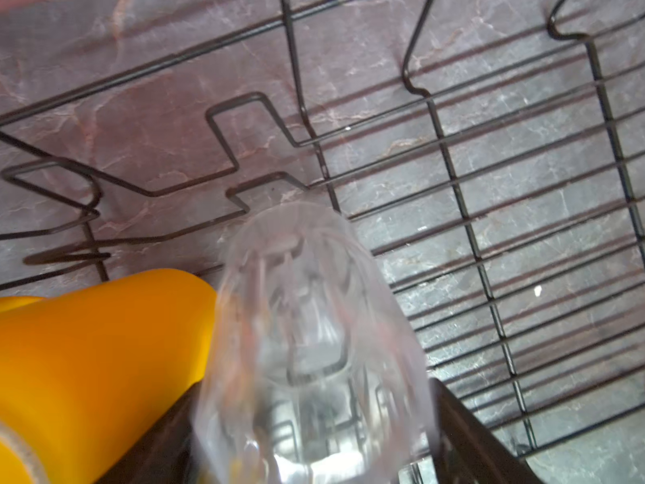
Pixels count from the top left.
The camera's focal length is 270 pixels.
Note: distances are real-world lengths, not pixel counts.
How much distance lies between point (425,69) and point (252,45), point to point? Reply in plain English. The distance is about 12.1 cm.
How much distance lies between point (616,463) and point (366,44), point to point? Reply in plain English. The distance is about 35.1 cm.
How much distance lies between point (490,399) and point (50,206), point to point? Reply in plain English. The distance is about 33.8 cm.
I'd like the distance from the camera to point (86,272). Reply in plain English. Approximately 18.2 cm.
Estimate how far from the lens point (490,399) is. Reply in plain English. Depth: 20.6 cm.
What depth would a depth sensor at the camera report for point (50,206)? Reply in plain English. It's about 17.9 cm away.
